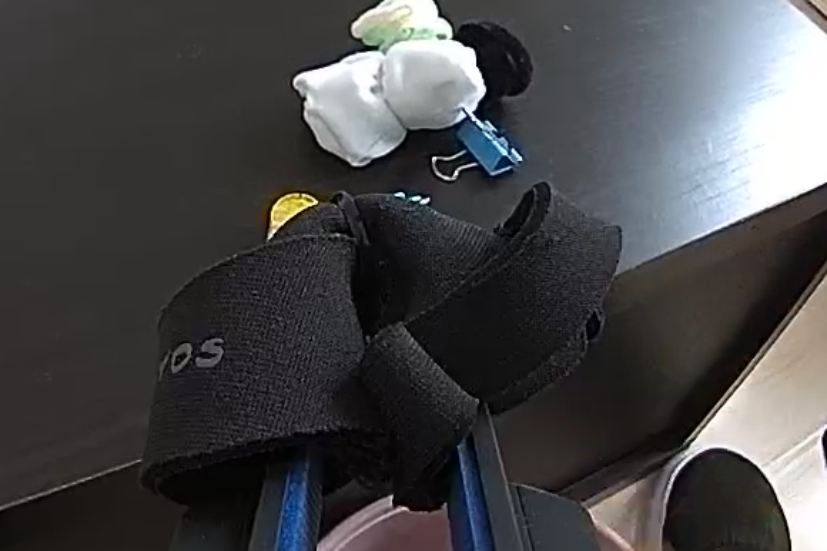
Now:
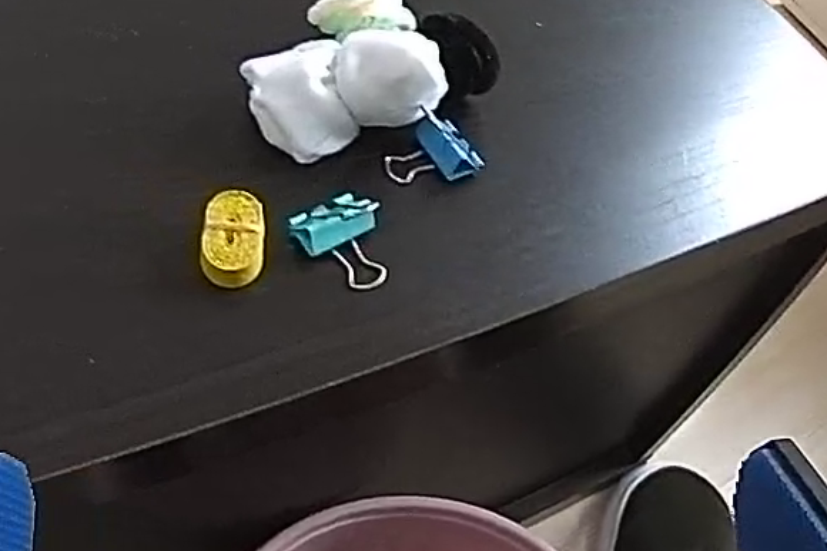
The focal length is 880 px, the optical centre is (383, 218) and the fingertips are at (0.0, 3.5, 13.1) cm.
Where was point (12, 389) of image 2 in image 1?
[95, 387]
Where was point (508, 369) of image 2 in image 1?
[555, 356]
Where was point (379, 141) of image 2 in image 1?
[426, 143]
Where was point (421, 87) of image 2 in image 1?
[461, 91]
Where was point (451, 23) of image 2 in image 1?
[485, 30]
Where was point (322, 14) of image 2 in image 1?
[365, 28]
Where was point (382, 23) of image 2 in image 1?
[422, 33]
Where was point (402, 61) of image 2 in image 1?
[444, 68]
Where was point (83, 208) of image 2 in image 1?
[155, 217]
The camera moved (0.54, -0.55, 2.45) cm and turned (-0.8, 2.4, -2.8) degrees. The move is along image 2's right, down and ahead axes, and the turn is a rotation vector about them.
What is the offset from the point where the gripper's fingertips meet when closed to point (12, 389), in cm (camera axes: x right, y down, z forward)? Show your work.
Same point in image 1: (95, 387)
Lens distortion: too large to triangulate
Depth by eye ≈ 24.2 cm
Right of the camera ≈ -11.1 cm
Down from the camera ≈ 5.1 cm
Offset = (right, down, depth) - fingertips = (-11.1, 5.1, 24.2) - (0.0, 3.5, 13.1) = (-11.1, 1.6, 11.1) cm
Between the fingers? no
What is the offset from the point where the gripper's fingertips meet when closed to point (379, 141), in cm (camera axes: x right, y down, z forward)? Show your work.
Same point in image 1: (426, 143)
Lens distortion: small
With the camera's turn undone = (426, 143) rotated by (0.8, -2.4, 2.8) degrees = (393, 132)
Shift in x = 393 - 379 = 14 px
Pixels from centre = 393 - 383 = 10 px
Depth = (focal length × move right - pixels from centre × move ahead) / shift = (880 × 0.54 - 10 × 2.45) / 14 = (475.2 - 24.5) / 14 = 450.7 / 14 = 32.2 cm
Right of the camera = (x - centre x) × depth / focal length = (379 - 383) × 32.2 / 880 = -0.1 cm
Down from the camera = (y - centre y) × depth / focal length = (141 - 218) × 32.2 / 880 = -2.8 cm
Offset = (right, down, depth) - fingertips = (-0.1, -2.8, 32.2) - (0.0, 3.5, 13.1) = (-0.1, -6.3, 19.1) cm
Between the fingers? no
